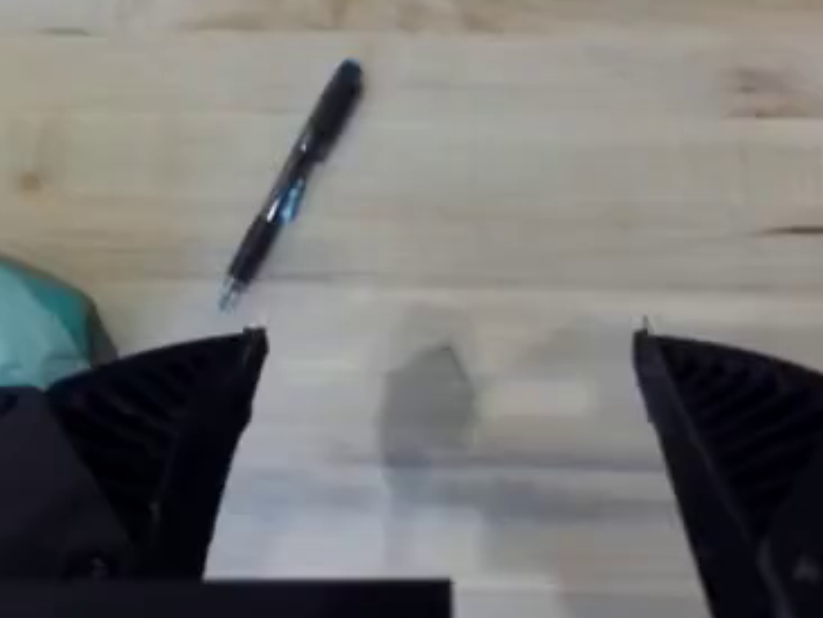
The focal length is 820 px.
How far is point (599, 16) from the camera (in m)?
0.431
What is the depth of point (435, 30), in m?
0.436
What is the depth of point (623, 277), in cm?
41.2
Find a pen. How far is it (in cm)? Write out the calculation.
Position in the image: (293, 180)
Edge pixels: (225, 308), (359, 64)
Size in the image = √((359 - 225)² + (308 - 64)²) = 278 px
Physical size ≈ 14.4 cm
Distance from the camera = focal length × physical size / size in the image = 820 × 14.4 / 278 = 42.5 cm
